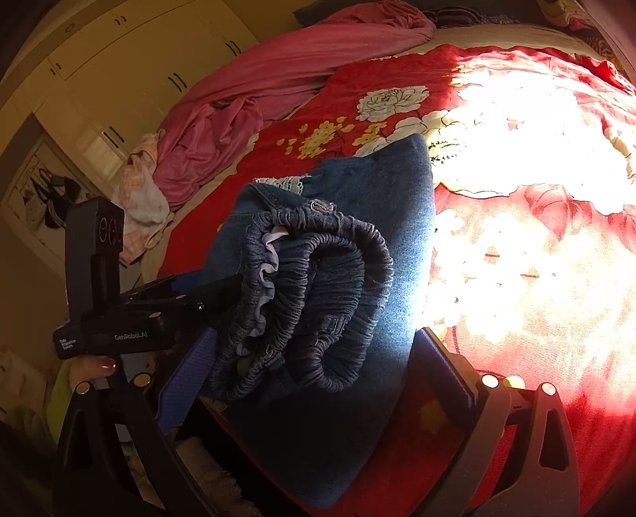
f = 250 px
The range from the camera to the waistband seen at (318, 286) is 0.109 meters.
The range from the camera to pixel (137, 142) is 1.502 meters.
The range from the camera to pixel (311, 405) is 0.111 meters.
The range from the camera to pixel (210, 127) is 0.572 meters.
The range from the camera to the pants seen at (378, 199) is 0.144 meters.
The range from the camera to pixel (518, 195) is 0.111 meters.
